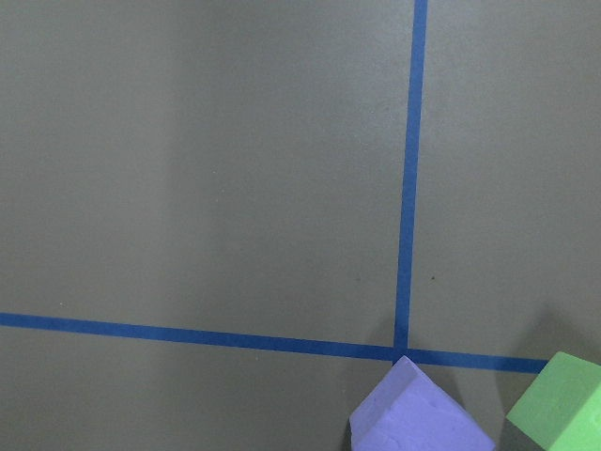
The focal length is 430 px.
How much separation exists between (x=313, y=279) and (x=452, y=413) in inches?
5.00

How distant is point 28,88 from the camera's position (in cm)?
35.5

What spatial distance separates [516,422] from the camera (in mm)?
288

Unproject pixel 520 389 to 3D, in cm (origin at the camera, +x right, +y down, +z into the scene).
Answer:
(15.5, 11.7, 30.5)

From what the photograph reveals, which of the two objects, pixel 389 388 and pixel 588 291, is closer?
pixel 389 388

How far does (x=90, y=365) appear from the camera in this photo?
33.1 cm

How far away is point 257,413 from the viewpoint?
12.53 inches

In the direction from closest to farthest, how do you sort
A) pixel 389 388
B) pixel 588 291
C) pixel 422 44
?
pixel 389 388
pixel 588 291
pixel 422 44

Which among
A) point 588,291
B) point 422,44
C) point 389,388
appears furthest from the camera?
point 422,44

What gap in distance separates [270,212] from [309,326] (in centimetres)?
9.0

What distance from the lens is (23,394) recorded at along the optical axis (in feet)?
1.094

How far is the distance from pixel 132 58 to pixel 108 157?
0.083m

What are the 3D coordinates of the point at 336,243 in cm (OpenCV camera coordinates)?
(2.7, 1.5, 32.5)

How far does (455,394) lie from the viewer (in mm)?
309

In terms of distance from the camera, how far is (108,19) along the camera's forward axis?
355 mm

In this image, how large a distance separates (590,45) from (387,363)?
282mm

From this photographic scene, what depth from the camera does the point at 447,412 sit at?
25.3 cm

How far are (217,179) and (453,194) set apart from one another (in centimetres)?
17.9

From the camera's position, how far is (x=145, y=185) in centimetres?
34.0

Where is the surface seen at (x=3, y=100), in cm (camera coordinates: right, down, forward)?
(-24.6, -10.2, 35.6)

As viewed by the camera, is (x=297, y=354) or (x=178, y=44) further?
(x=178, y=44)

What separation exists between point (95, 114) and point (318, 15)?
19.5 centimetres

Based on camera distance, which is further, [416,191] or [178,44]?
[178,44]
